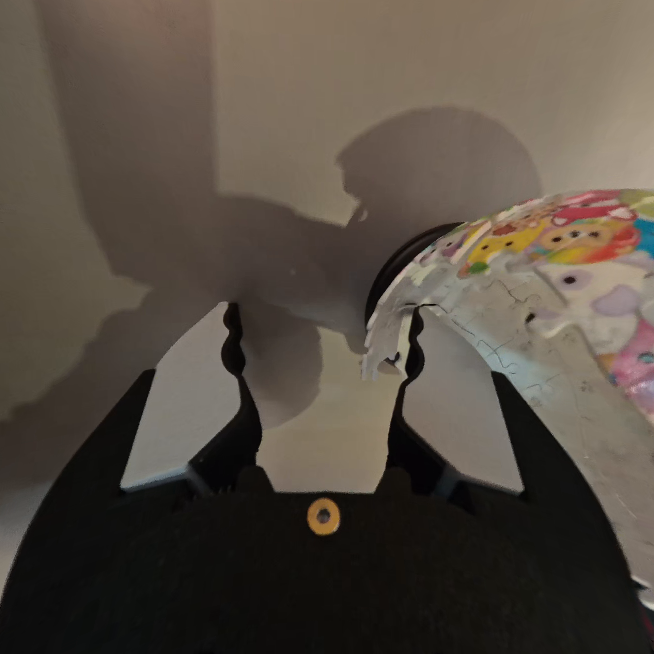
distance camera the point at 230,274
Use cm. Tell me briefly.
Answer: The depth of the point at 230,274 is 13.2 centimeters.
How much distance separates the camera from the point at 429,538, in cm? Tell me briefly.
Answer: The estimated depth of the point at 429,538 from the camera is 4.7 centimeters.
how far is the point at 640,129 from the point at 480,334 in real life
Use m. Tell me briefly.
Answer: The point at 480,334 and the point at 640,129 sit about 0.141 meters from each other.
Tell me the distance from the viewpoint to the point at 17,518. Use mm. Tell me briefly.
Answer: The point at 17,518 lies at roughly 193 millimeters from the camera.
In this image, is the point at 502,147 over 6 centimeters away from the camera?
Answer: Yes.
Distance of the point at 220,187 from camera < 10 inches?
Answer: Yes.
